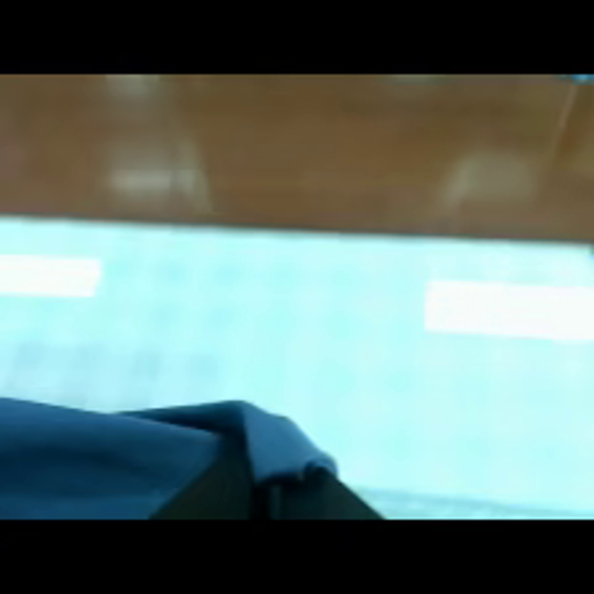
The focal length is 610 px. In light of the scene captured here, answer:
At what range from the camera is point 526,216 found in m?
0.719
